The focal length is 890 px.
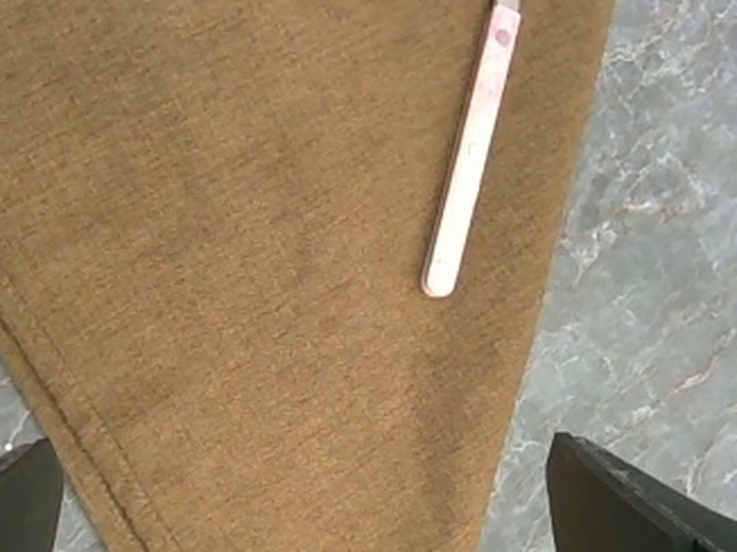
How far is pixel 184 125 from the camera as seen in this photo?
0.305 meters

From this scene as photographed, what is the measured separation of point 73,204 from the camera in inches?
11.32

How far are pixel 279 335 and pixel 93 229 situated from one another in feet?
0.248

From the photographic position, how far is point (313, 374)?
1.072ft

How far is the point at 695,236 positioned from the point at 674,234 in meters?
0.013

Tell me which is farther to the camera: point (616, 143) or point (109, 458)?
point (616, 143)

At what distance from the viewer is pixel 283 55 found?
12.65 inches

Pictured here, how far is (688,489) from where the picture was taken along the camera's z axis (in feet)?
1.370

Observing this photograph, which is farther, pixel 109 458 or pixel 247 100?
pixel 247 100

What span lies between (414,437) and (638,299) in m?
0.128

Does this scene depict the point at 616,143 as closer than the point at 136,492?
No

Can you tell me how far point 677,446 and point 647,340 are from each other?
0.054 meters

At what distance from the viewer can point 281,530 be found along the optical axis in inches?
12.64

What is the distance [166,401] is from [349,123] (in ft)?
0.399

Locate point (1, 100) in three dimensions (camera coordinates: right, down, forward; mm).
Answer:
(-116, -55, 277)

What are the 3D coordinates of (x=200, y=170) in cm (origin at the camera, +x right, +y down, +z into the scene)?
(-5.8, -3.6, 30.7)

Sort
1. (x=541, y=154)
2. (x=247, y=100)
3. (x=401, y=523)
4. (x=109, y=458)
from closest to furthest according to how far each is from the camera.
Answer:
(x=109, y=458), (x=247, y=100), (x=401, y=523), (x=541, y=154)

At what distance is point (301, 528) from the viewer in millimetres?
325

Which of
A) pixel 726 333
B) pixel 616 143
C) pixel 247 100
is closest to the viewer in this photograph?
pixel 247 100

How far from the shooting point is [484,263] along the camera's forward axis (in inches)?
14.04

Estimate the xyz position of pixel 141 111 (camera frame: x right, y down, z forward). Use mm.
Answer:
(-76, -55, 298)

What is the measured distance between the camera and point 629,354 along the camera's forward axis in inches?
15.74
